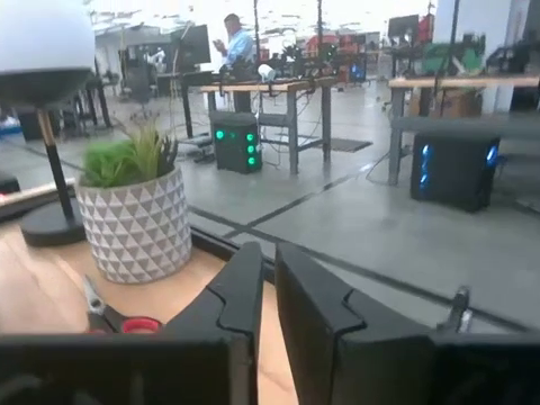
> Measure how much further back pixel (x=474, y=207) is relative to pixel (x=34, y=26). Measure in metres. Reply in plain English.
Roughly 2.11 meters farther from the camera.
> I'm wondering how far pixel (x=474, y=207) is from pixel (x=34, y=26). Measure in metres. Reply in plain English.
About 2.70 meters, straight-line.
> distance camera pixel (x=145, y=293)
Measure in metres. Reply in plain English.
I'd say 0.42 meters.
